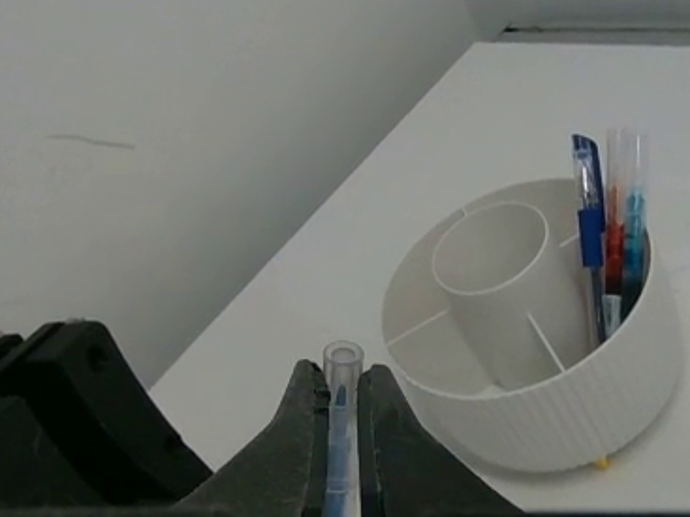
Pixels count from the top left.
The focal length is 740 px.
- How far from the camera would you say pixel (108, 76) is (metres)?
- Approximately 0.648 m.
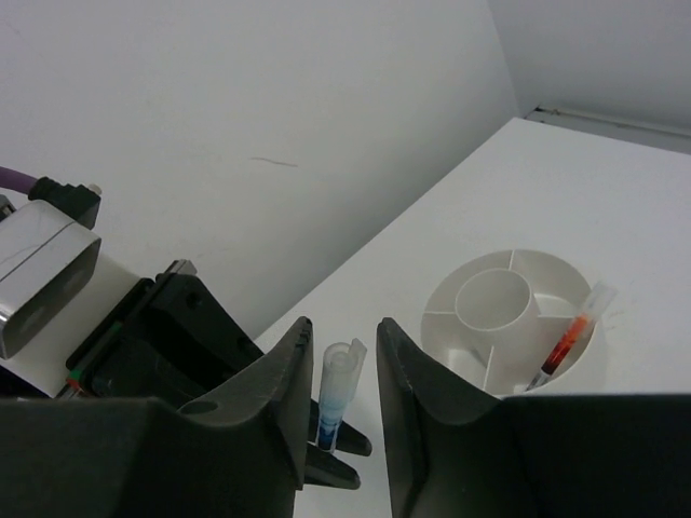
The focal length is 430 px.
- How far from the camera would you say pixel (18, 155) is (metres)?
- Approximately 0.509 m.
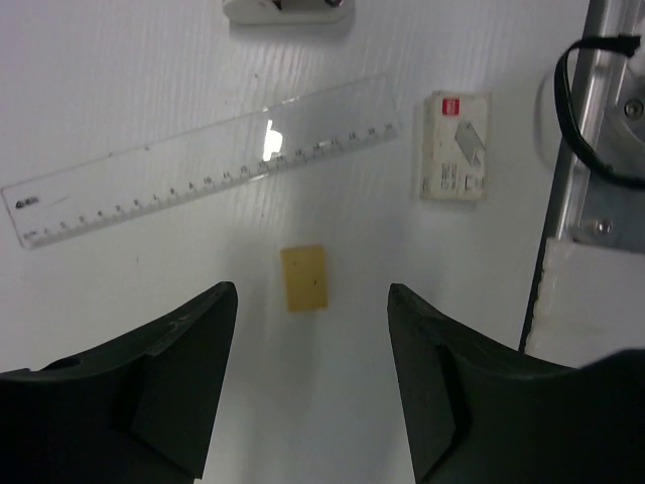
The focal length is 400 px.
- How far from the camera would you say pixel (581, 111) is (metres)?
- Approximately 0.207 m.
